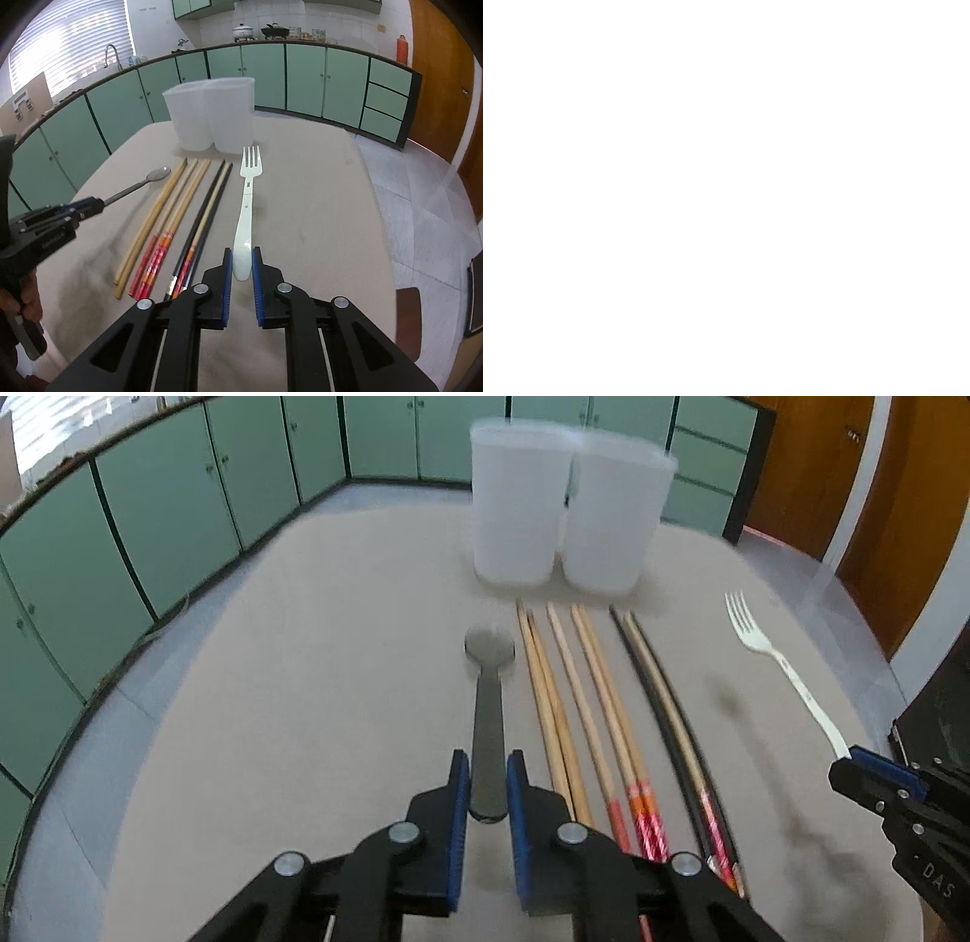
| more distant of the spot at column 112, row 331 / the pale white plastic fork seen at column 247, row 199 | The pale white plastic fork seen at column 247, row 199. |
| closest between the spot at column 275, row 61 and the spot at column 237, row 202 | The spot at column 237, row 202. |
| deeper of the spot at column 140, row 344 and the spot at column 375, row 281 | The spot at column 375, row 281. |
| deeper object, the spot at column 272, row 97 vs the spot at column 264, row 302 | The spot at column 272, row 97. |
